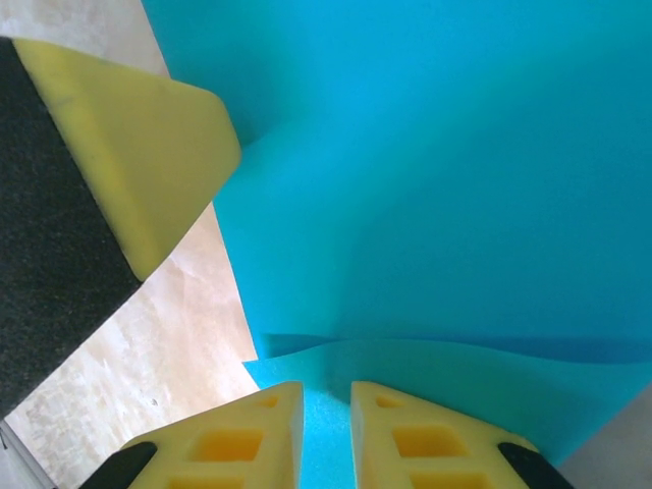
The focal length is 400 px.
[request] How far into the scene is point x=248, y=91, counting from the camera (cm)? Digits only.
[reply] 9.0
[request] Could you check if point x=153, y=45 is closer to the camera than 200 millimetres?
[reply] yes
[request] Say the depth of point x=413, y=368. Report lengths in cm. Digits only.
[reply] 8.2
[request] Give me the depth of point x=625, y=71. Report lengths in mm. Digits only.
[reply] 51
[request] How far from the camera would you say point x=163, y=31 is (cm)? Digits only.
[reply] 10.1
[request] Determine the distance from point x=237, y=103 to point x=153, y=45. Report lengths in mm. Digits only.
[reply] 43
